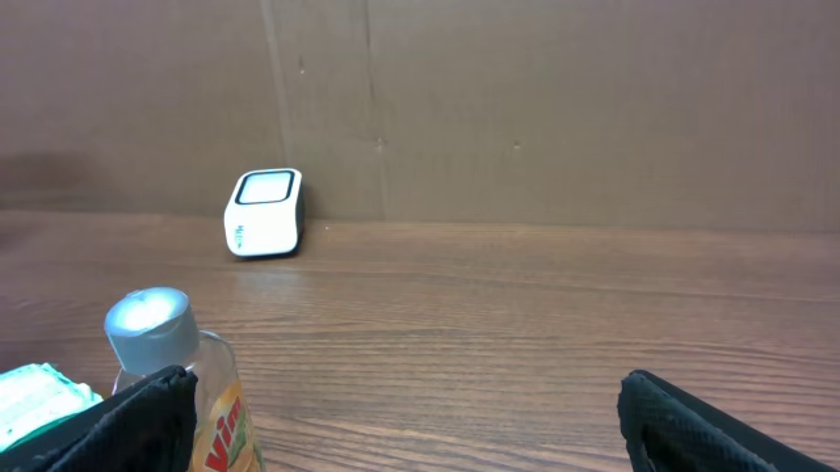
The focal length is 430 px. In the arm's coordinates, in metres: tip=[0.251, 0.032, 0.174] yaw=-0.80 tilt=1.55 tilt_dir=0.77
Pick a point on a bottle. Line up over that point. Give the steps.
Bottle: at (223, 400)
Where the gripper would land: below the image
Error right in the image ≈ -0.094 m
Error up in the image ≈ 0.071 m
Image right, in the arm's axes = (cos(yaw), sin(yaw)) = (cos(-0.80), sin(-0.80)) = (0.697, -0.717)
Image up, in the arm's axes = (-sin(yaw), cos(yaw)) = (0.717, 0.697)
Move = error right × image right + error up × image up = -0.094 × (0.697, -0.717) + 0.071 × (0.717, 0.697) = (-0.015, 0.117) m
New position = tip + move = (0.251, 0.032) + (-0.015, 0.117) = (0.236, 0.149) m
Distance to move = √((-0.015)² + 0.117²) = 0.118 m
Lined up to begin with (within 0.02 m)? 0.118 ≥ 0.02, so no
